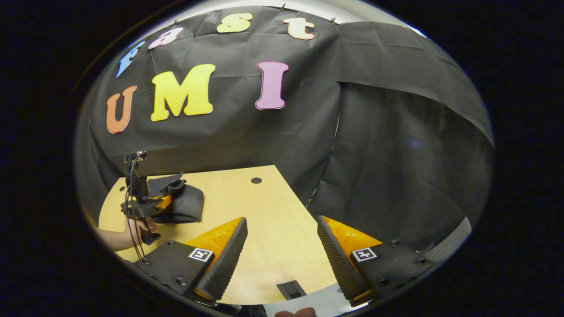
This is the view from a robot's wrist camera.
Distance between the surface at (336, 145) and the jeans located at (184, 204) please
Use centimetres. Approximately 93.0 centimetres.
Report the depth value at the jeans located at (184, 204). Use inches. About 16.0 inches from the camera.
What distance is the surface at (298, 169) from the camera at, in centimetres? That's 94.6 centimetres.
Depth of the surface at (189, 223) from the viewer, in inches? Maybe 15.4 inches.
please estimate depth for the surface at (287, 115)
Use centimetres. It's roughly 76.7 centimetres from the lens.
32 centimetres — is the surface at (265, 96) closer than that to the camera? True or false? false
